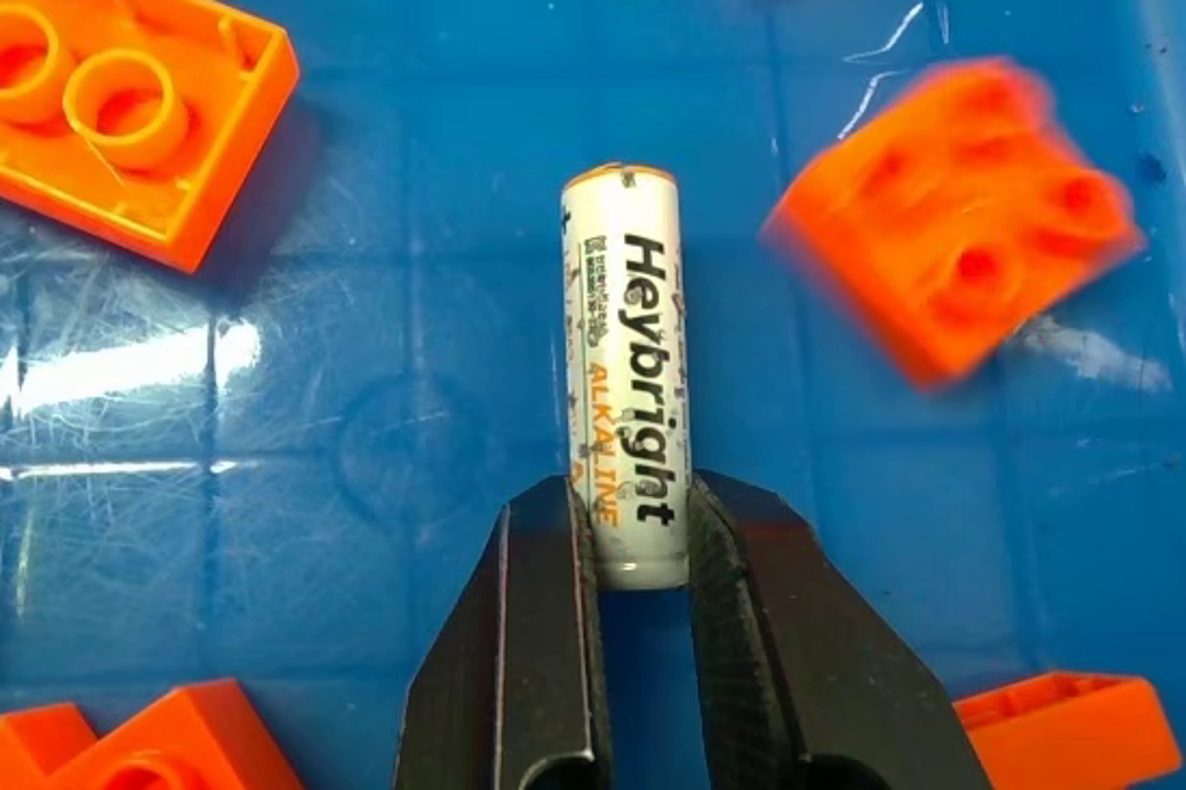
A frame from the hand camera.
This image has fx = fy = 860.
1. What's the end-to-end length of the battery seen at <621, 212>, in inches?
2.0
